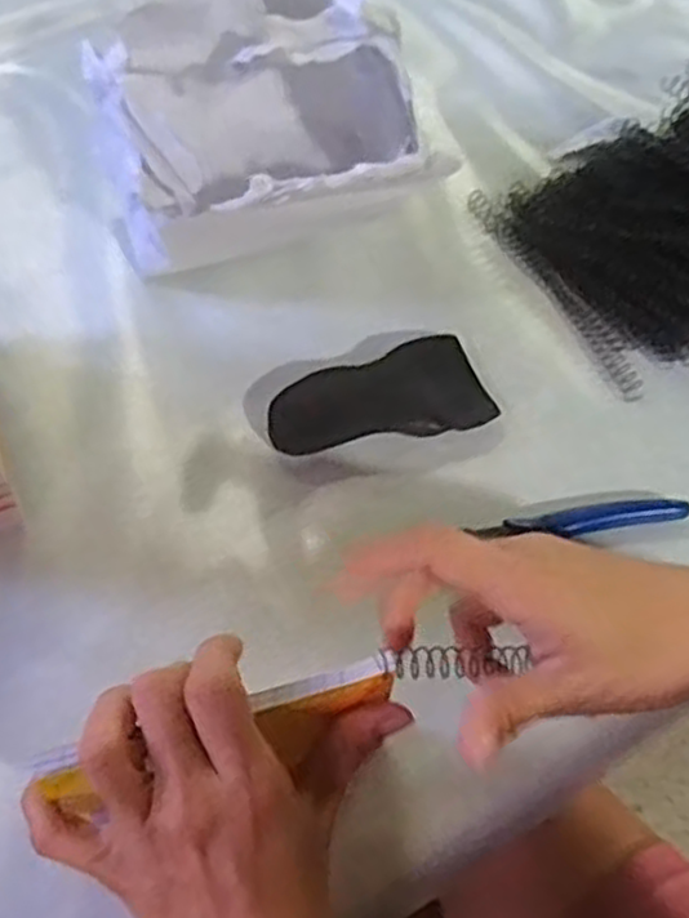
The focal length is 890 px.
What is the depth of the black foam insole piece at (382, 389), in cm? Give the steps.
Edges: (266, 431), (490, 393)
True span ≈ 12.3 cm
Span in the image = √((490 - 266)² + (431 - 393)²) = 227 px
Depth = focal length · true span / span in the image = 890 · 12.3 / 227 = 48.2 cm
